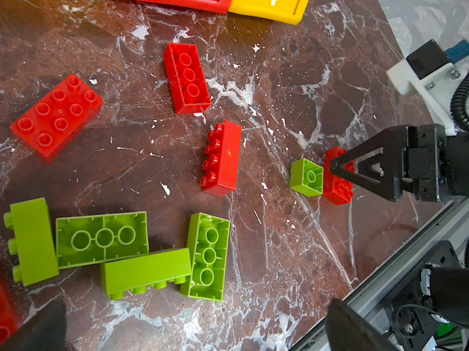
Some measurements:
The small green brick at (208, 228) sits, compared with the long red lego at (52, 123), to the right in the photo.
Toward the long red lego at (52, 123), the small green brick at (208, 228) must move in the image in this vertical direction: up.
